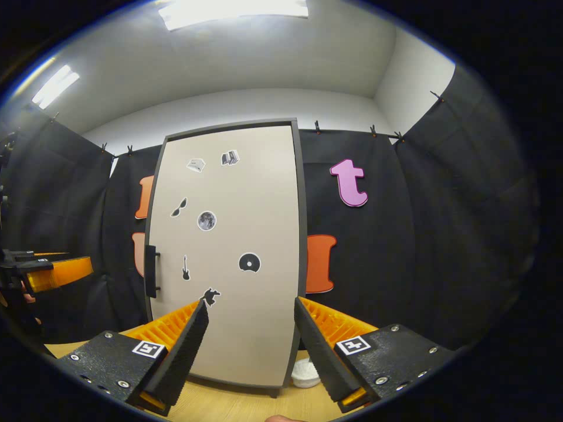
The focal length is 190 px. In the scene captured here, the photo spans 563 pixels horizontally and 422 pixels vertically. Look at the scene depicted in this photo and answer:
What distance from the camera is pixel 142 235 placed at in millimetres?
663

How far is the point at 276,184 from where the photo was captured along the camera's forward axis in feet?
1.210

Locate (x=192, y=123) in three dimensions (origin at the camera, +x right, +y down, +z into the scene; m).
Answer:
(-0.737, -0.883, 1.335)

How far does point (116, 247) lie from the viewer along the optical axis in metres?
0.645

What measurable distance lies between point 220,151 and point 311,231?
0.632m

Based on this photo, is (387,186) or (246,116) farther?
(246,116)

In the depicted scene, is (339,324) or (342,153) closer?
(339,324)

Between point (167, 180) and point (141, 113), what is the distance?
73.81 inches

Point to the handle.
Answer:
[151,270]

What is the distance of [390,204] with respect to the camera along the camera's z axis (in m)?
0.810

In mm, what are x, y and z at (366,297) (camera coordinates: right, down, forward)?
(456, 482, 794)

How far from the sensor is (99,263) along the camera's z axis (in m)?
0.586

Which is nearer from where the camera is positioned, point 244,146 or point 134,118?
point 244,146

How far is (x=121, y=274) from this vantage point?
24.90 inches

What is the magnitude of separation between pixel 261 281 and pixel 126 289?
85.0cm

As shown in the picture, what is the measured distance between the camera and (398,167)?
2.558 feet

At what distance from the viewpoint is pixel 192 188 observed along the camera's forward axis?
37.5cm

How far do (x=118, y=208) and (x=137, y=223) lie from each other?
0.469 ft
